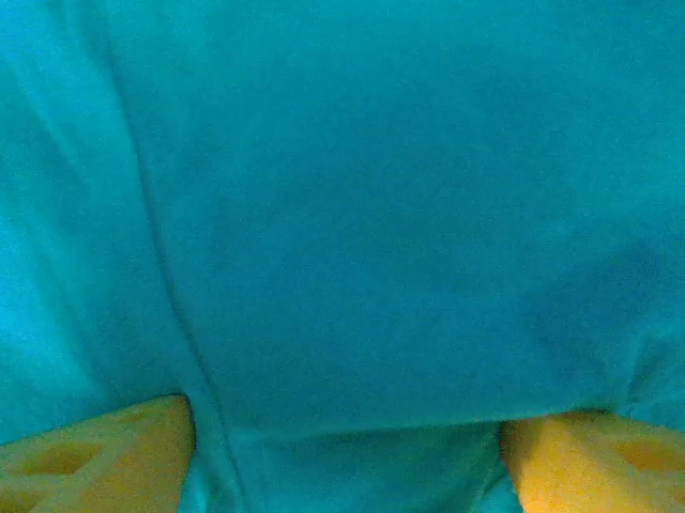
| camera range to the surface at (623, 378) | 0.081m |
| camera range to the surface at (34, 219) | 0.085m |
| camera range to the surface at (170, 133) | 0.083m |
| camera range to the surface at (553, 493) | 0.074m |
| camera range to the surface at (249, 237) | 0.086m |
